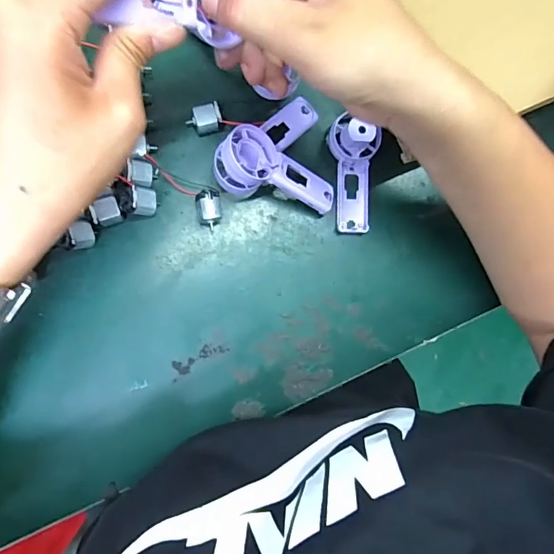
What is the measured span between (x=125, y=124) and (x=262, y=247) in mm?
163

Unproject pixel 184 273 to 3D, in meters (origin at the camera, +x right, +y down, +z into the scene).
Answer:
(-0.071, -0.002, 0.341)

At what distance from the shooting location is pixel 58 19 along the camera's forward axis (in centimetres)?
16.6

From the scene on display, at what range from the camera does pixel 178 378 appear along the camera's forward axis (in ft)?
1.096

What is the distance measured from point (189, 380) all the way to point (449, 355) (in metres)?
0.905

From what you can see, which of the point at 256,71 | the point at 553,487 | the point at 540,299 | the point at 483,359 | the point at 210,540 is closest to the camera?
the point at 553,487

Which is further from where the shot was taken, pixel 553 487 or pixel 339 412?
pixel 339 412

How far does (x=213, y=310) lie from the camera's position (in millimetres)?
342

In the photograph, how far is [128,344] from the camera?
33.5 centimetres

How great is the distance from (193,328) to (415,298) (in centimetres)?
17.9

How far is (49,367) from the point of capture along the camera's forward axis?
32.5 centimetres

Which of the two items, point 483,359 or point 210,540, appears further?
point 483,359

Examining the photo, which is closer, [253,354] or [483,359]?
[253,354]

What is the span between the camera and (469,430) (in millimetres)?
274

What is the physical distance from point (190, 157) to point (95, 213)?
87 mm

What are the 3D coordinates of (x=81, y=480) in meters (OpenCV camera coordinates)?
(-0.142, 0.148, 0.323)

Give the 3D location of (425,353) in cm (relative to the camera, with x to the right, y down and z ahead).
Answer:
(36.9, 19.0, 110.3)

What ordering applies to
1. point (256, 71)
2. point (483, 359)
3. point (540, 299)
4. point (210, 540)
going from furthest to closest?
point (483, 359) > point (540, 299) > point (256, 71) > point (210, 540)

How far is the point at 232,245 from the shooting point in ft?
1.130

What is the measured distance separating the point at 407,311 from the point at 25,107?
0.959 ft

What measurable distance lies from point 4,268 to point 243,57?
179 mm

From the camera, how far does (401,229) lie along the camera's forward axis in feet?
1.185

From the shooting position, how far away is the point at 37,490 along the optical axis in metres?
0.318
